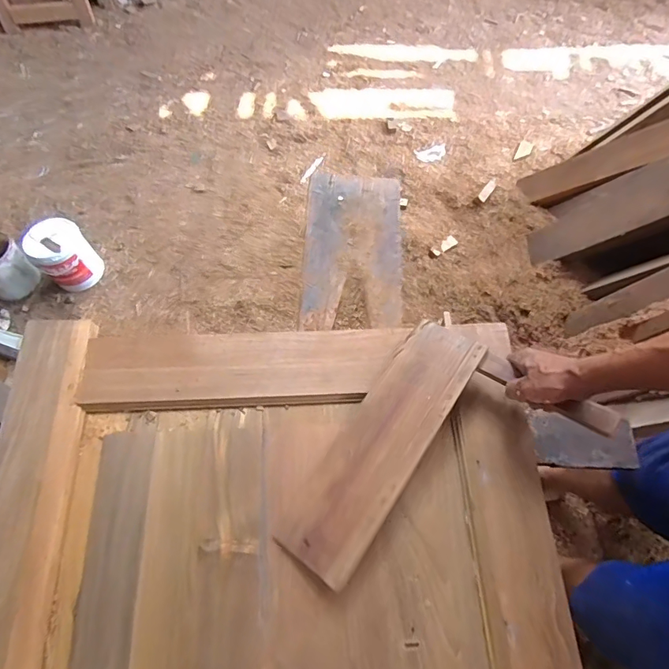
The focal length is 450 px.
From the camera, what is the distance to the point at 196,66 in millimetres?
2101

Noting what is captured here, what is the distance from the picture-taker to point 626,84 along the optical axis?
6.914 ft

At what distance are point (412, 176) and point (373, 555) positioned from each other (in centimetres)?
160.0

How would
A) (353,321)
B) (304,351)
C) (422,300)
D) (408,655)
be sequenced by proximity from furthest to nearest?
(422,300), (353,321), (304,351), (408,655)

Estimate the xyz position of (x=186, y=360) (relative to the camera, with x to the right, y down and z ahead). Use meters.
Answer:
(-0.236, 0.042, 0.717)

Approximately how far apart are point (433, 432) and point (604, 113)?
209.3 centimetres

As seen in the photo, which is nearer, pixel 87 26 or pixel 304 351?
pixel 304 351

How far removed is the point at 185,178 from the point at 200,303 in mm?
601

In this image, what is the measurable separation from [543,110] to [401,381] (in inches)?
76.89

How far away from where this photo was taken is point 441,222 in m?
1.747

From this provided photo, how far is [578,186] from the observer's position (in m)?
1.447

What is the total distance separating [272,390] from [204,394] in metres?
0.106

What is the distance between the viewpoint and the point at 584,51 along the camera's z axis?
7.251ft

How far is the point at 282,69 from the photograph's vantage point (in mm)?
2122

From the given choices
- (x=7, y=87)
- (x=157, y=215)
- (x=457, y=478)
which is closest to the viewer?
(x=457, y=478)

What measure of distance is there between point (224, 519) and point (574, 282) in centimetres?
121.2

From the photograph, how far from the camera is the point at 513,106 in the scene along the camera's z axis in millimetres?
2043

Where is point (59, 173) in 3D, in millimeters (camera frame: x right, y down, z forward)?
(-1157, -679, 1892)

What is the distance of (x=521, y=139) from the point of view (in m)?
1.937

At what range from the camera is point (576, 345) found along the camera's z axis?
1.226 meters

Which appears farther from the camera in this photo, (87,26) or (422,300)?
(87,26)

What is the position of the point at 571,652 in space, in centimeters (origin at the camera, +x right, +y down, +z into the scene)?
(30.5, 40.8, 57.8)

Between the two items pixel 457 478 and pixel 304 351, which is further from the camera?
pixel 304 351
